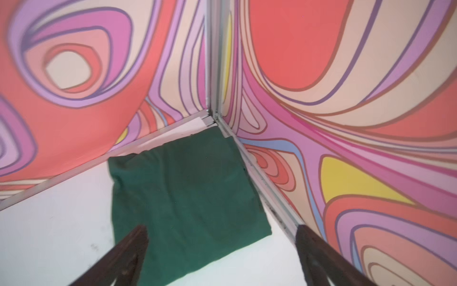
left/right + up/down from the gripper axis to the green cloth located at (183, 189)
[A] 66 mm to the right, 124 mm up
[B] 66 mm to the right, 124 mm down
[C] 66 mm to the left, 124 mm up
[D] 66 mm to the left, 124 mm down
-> [D] 66 mm to the left, 124 mm down
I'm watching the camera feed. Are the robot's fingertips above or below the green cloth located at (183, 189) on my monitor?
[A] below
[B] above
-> [A] below
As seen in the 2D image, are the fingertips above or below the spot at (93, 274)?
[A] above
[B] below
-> [A] above
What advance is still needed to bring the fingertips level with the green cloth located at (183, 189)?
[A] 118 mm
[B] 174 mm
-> [B] 174 mm
